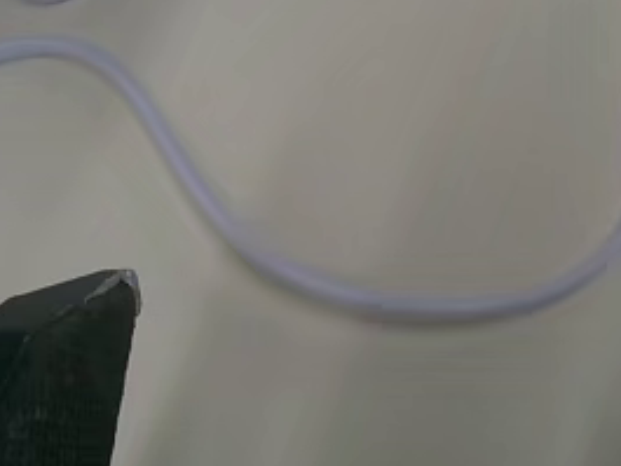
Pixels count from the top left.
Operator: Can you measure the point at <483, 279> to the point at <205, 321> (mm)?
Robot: 56
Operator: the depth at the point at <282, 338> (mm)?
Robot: 183
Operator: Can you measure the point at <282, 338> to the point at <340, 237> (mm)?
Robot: 25
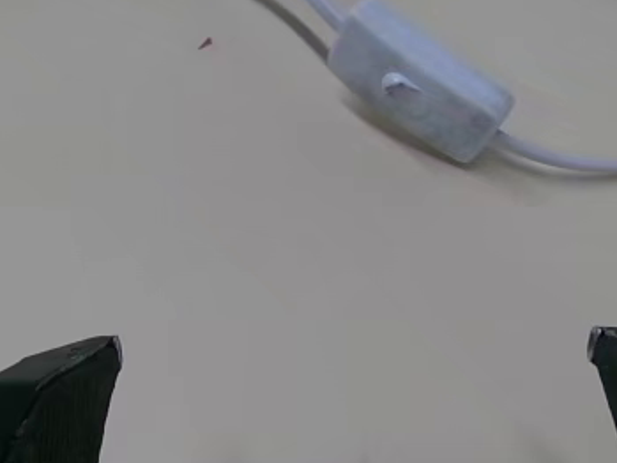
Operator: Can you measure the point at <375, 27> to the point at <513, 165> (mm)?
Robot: 63
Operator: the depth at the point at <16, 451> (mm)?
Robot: 64
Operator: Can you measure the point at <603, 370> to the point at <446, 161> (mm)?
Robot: 139
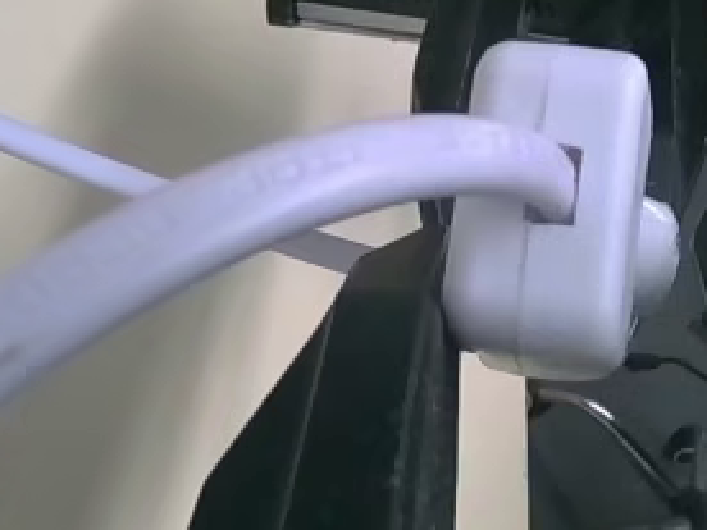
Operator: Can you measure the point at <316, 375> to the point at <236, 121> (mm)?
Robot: 271
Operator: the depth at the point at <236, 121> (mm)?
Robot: 343
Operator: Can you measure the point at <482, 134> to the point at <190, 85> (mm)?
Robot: 278
